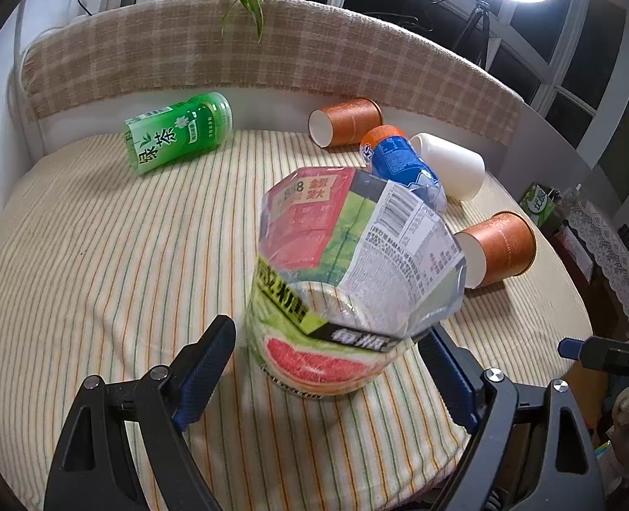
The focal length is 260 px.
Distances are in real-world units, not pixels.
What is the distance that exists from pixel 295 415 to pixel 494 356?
6.95 inches

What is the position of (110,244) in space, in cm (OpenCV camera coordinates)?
(-16.9, -0.9, 16.8)

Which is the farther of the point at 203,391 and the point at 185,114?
the point at 185,114

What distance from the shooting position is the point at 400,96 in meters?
0.347

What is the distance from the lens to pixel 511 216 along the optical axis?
210 millimetres

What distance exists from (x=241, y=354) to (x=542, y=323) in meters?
0.322

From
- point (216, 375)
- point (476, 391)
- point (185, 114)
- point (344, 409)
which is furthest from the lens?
point (185, 114)

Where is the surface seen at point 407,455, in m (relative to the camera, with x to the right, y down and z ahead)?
(0.056, 0.125, 0.120)

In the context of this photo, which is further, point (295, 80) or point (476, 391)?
point (295, 80)

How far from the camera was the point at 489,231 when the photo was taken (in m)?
0.195

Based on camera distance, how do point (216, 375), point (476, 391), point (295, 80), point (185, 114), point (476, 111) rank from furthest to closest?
point (476, 111) > point (295, 80) > point (185, 114) > point (216, 375) > point (476, 391)

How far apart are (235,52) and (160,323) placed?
320mm

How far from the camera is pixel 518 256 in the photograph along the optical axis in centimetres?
19.3

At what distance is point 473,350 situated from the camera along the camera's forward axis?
0.588ft

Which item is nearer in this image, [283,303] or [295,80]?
[283,303]

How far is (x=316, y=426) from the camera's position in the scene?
0.126 meters

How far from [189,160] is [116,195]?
9.3cm

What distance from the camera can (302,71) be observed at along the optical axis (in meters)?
0.293

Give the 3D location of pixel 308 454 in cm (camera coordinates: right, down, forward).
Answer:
(-0.4, 11.0, 11.4)

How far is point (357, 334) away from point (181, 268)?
15.0 centimetres

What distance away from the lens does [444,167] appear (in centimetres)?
28.2

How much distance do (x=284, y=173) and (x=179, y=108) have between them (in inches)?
5.59

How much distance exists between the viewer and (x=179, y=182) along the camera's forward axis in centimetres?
23.1
